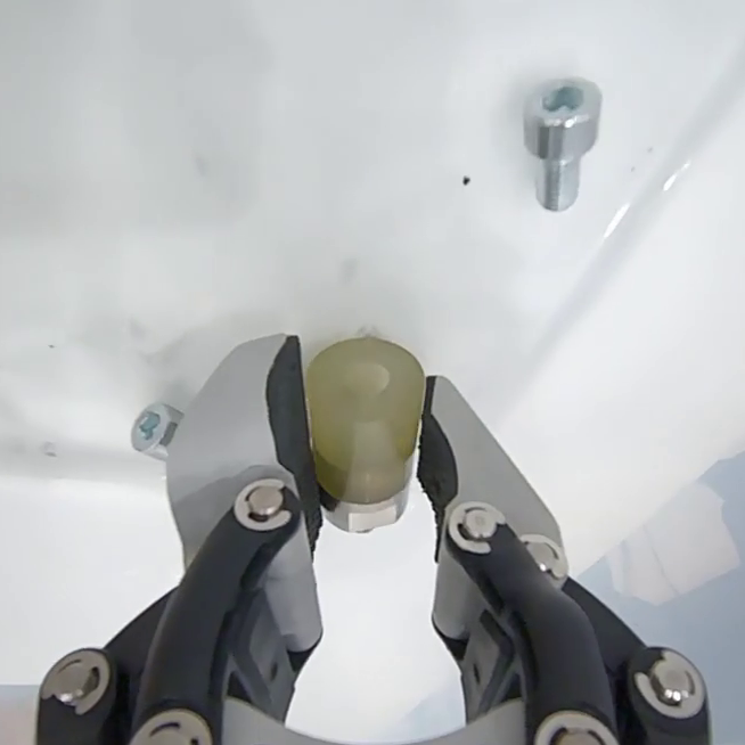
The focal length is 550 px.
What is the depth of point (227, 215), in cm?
9.9
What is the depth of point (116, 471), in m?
0.14
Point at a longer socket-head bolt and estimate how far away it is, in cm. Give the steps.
Location: (563, 113)
Edges: (562, 79), (562, 210)
Size in the image = 210 - 79 = 131 px
True size ≈ 2.4 cm
Distance = focal length · true size / size in the image = 550 · 2.4 / 131 = 10.1 cm
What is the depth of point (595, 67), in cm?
9.1
